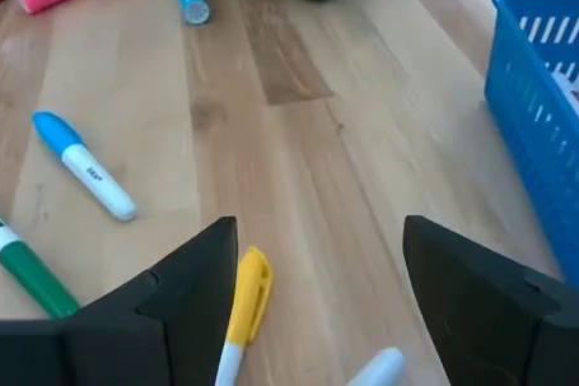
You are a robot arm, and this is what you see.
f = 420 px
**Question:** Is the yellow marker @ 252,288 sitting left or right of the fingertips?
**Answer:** The yellow marker @ 252,288? left.

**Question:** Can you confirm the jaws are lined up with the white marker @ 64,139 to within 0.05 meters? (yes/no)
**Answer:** No

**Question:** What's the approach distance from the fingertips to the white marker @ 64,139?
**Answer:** I'd say 9.9 centimeters.

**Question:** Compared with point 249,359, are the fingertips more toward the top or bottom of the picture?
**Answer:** The fingertips are closer to the top edge than point 249,359.

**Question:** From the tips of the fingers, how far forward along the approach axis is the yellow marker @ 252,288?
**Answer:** About 3.4 centimeters, forward only.

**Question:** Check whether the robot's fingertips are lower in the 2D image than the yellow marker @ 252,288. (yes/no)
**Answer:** No.

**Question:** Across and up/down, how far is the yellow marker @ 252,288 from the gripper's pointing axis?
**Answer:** You'd move 2.2 centimeters to the left and 4.5 centimeters down.

